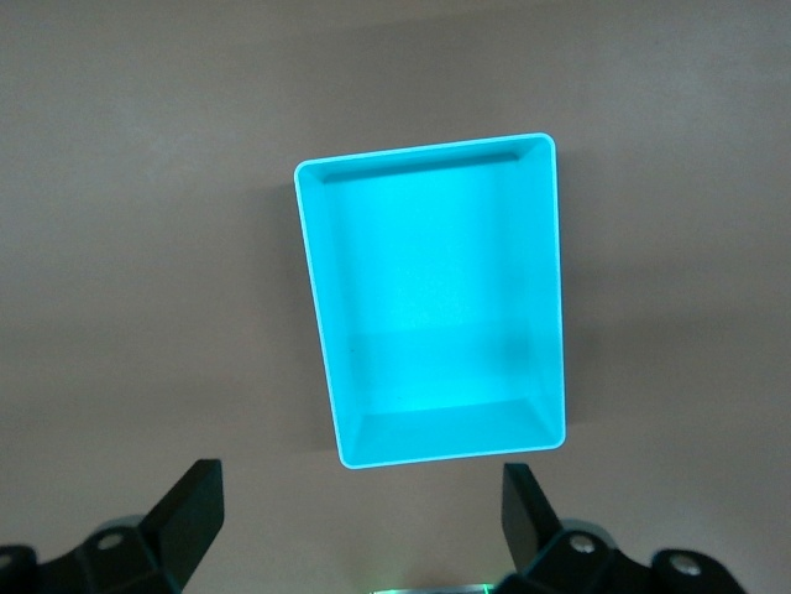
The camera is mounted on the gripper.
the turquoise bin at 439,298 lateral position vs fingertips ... right: 6.2 centimeters
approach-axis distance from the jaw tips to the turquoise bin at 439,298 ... 39.9 centimeters
